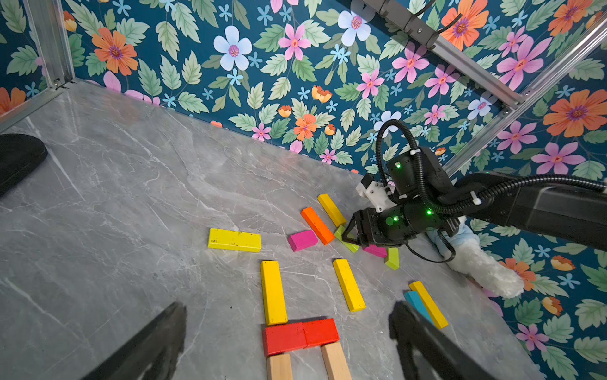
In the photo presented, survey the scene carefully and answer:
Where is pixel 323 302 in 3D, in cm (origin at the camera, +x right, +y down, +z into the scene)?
(5.2, 18.4, 37.3)

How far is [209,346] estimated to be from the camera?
0.27m

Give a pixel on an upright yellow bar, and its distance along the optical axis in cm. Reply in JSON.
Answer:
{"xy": [274, 292], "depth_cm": 33.3}

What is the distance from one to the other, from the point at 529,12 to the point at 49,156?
102.6cm

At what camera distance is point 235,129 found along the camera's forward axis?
0.63m

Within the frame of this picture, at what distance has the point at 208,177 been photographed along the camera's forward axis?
1.480 feet

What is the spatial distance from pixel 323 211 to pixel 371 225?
0.510 ft

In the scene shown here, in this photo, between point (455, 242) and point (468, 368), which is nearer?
point (468, 368)

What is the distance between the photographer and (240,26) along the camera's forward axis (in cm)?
47.9

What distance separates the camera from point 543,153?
0.59 meters

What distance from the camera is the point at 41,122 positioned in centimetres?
37.2

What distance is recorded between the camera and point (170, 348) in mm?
80

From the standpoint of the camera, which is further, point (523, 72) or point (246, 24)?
point (523, 72)

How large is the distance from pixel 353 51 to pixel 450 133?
1.453ft

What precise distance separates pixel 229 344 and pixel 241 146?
1.406 ft

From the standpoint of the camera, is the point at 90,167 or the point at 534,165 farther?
the point at 534,165

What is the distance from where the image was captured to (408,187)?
34.5cm

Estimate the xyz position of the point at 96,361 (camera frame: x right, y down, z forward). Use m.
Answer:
(-0.204, 0.165, 0.219)
